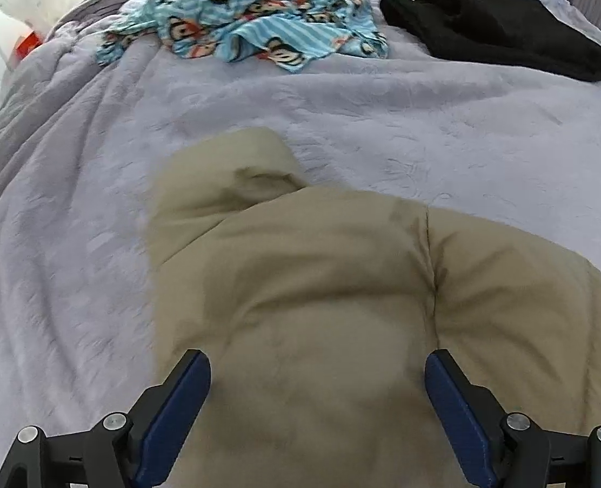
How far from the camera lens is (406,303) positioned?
129mm

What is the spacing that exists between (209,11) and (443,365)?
52.5 centimetres

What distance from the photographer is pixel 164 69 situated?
42.0 centimetres

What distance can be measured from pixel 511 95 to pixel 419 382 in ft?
1.366

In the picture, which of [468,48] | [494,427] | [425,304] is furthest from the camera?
[468,48]

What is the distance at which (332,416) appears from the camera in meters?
0.106

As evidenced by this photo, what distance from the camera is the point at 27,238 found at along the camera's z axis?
26.2 centimetres

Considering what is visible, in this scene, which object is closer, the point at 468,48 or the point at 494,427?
the point at 494,427

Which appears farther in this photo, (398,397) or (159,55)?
(159,55)

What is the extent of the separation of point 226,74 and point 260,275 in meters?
0.341

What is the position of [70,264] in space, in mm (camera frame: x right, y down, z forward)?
(-213, 15, 255)

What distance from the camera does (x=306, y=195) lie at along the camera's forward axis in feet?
0.507

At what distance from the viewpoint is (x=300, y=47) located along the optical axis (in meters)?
0.390

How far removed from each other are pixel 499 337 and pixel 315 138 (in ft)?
0.802

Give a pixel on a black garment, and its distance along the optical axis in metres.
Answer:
[499,37], 0.392 metres

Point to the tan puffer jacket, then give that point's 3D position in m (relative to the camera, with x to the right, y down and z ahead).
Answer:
[358,307], at (0.023, 0.025, 0.128)

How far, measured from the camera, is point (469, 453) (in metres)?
0.070

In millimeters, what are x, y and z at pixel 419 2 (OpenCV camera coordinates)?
(203, -434, 450)

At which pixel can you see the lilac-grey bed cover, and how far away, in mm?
(45, 242), 265 mm

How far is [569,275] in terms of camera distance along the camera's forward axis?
102mm

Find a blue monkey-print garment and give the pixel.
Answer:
(250, 15)
